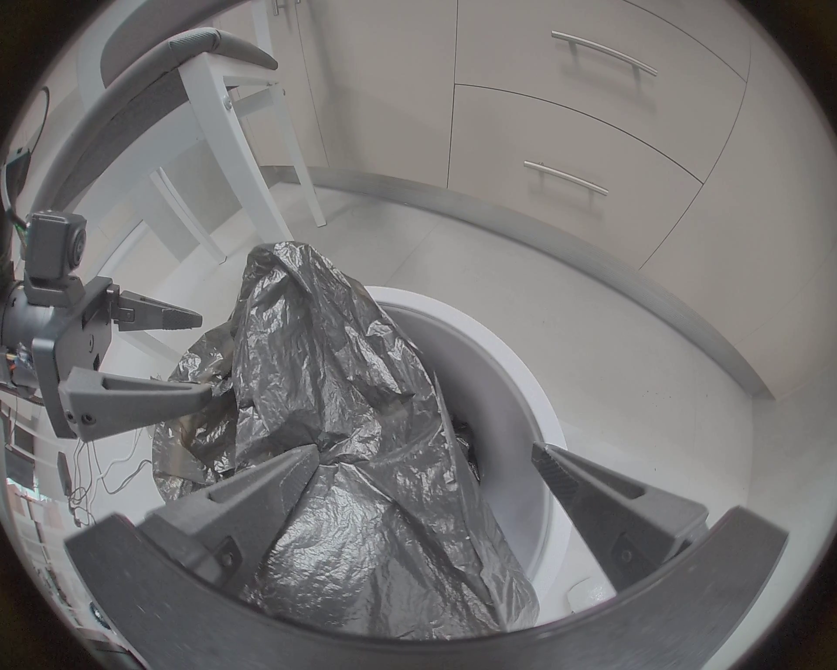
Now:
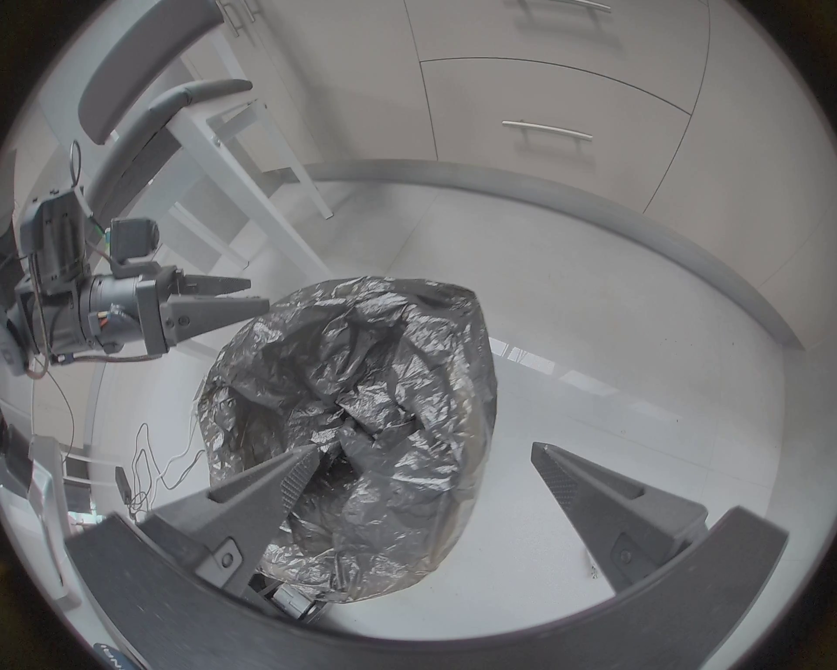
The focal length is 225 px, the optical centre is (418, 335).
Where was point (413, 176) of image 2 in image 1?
[416, 200]
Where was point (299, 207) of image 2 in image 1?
[291, 209]
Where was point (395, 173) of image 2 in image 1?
[398, 193]
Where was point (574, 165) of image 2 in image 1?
[582, 216]
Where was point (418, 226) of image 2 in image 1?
[416, 251]
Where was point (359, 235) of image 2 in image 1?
[352, 250]
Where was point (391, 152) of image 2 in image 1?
[401, 170]
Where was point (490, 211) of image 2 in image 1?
[490, 248]
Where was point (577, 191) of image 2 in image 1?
[577, 241]
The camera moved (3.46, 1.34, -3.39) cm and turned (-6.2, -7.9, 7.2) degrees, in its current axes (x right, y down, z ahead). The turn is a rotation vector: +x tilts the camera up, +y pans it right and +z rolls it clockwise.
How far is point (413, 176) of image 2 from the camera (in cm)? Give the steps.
In image 1: (416, 200)
Lens distortion: too large to triangulate
Estimated depth ≈ 57.8 cm
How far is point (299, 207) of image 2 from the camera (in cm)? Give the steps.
In image 1: (291, 209)
Lens distortion: too large to triangulate
Estimated depth ≈ 68.7 cm
